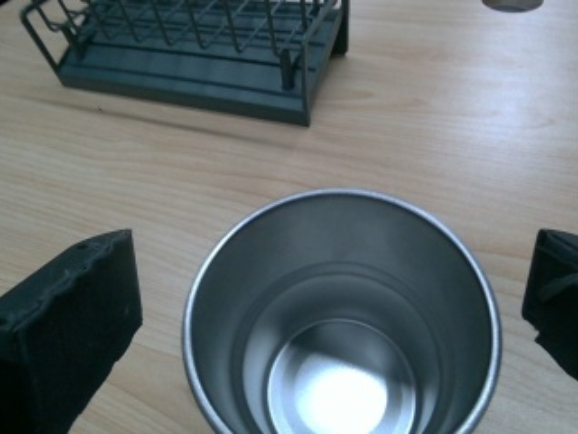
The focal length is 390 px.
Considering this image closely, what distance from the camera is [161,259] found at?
0.218m

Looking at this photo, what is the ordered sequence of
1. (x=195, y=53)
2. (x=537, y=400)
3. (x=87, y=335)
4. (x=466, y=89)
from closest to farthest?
(x=87, y=335), (x=537, y=400), (x=466, y=89), (x=195, y=53)

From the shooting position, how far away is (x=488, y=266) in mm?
189

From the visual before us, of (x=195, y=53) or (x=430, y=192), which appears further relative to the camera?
(x=195, y=53)

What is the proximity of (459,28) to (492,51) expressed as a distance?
0.138ft

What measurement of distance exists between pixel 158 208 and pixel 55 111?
0.160m

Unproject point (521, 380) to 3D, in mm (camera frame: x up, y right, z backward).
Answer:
(-67, 95, -157)

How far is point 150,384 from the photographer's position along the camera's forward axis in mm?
177

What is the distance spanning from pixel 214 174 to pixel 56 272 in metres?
0.187

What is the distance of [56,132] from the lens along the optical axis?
0.996 feet

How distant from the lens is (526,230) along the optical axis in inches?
7.80

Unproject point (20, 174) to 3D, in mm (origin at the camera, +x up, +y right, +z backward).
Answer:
(30, -189, -278)

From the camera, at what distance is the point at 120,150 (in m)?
0.279

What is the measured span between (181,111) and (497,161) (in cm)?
22.1

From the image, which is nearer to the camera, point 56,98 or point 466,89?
point 466,89

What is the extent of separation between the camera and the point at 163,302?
0.661 feet

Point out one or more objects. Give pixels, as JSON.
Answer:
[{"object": "steel cup", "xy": [340, 317]}]

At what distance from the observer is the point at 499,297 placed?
17.9 cm
